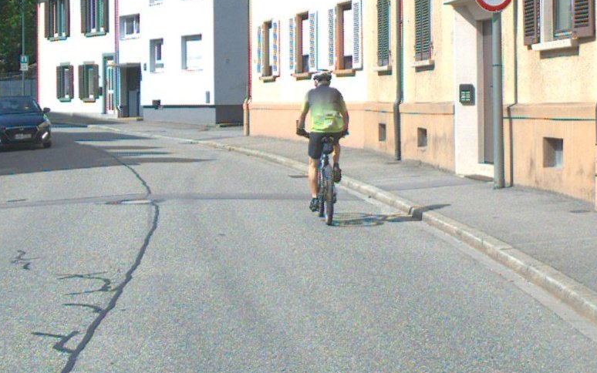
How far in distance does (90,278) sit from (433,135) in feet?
40.7

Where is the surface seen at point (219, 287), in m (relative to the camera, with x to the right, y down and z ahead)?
(-0.62, 0.75, 9.84)

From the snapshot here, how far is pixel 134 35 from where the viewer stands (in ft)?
183

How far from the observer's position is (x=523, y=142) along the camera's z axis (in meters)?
17.1

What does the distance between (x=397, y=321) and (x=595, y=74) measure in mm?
7107

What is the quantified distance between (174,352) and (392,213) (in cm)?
893

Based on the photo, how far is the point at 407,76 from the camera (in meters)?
24.2

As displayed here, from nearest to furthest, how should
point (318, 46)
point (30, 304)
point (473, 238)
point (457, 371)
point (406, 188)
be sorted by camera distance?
point (457, 371), point (30, 304), point (473, 238), point (406, 188), point (318, 46)

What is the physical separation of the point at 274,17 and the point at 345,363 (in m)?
29.0

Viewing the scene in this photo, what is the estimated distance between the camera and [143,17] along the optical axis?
5435 centimetres

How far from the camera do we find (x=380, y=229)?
1400 cm

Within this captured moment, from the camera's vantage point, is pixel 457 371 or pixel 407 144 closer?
pixel 457 371

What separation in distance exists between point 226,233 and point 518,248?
3.38 metres

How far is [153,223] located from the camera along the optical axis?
48.2ft

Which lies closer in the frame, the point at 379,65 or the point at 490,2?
the point at 490,2

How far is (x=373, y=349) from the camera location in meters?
7.56

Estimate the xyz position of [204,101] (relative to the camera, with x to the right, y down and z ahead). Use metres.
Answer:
(-3.78, -3.27, 49.92)

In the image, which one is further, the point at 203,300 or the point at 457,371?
the point at 203,300

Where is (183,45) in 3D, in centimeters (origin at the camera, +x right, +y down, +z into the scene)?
(-478, -555, 5141)

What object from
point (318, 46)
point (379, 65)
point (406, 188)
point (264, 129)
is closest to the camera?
point (406, 188)

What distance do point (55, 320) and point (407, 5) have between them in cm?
1643

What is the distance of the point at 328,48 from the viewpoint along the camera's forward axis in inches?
1212

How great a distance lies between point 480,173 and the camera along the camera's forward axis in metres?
20.0
